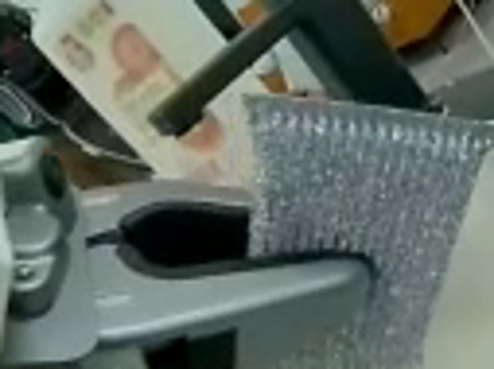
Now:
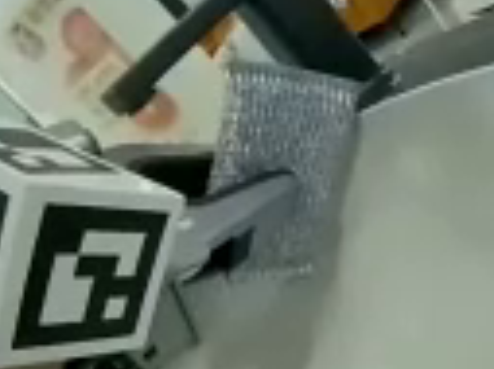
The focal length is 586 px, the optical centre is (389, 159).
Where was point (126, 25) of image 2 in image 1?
[176, 44]
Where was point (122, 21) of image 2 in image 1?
[172, 40]
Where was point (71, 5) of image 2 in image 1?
[122, 21]
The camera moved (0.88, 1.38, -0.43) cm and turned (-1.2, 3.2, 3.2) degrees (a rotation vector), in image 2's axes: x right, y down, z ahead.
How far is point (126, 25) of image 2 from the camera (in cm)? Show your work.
Same point in image 1: (176, 44)
Lens distortion: too large to triangulate
Depth by eye ≈ 37.7 cm
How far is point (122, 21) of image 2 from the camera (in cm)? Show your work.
Same point in image 1: (172, 40)
Lens distortion: too large to triangulate
Depth by eye ≈ 37.6 cm
